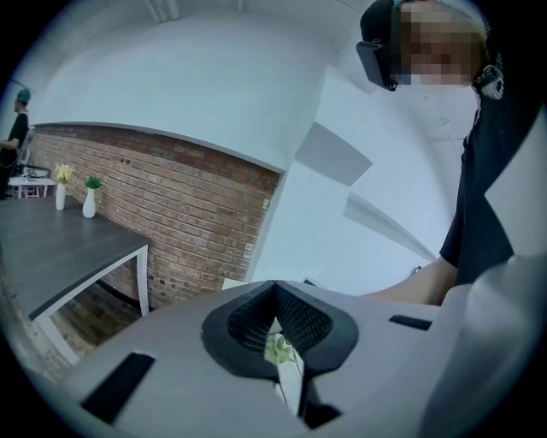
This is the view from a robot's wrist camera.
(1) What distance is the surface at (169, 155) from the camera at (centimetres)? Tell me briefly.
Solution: The z-distance from the camera to the surface at (169, 155) is 58.4 cm.
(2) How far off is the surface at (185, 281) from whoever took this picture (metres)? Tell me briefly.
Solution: Looking through the camera, the surface at (185, 281) is about 0.717 m away.
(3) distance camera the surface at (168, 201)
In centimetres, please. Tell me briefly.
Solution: The surface at (168, 201) sits 62.8 cm from the camera.
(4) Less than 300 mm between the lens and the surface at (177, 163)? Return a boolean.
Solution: false
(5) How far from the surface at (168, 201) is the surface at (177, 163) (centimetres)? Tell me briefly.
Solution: The real-world distance between the surface at (177, 163) and the surface at (168, 201) is approximately 22.2 cm.
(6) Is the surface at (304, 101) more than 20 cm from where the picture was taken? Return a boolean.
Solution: true
